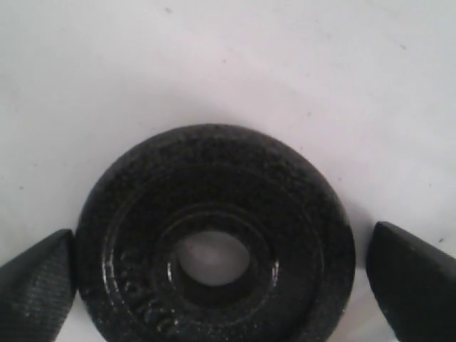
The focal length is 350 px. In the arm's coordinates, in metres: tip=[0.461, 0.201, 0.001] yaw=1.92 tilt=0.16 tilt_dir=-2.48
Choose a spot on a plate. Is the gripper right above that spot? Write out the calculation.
Plate: pixel (285, 214)
Going straight down, the gripper lands at: (225, 249)
Offset right in the image ≈ 0.018 m
Offset up in the image ≈ 0.017 m
Image right, in the arm's axes = (cos(yaw), sin(yaw)) = (cos(1.92), sin(1.92)) = (-0.342, 0.940)
Image up, in the arm's axes = (-sin(yaw), cos(yaw)) = (-0.940, -0.342)
Move = offset right * image right + offset up * image up = 0.018 * (-0.342, 0.940) + 0.017 * (-0.940, -0.342) = (-0.022, 0.011) m
New position = tip + move = (0.461, 0.201) + (-0.022, 0.011) = (0.439, 0.212) m
Length of the move = sqrt((-0.022)^2 + 0.011^2) = 0.025 m
Lined up (within 0.02 m)? 0.025 >= 0.02, so no
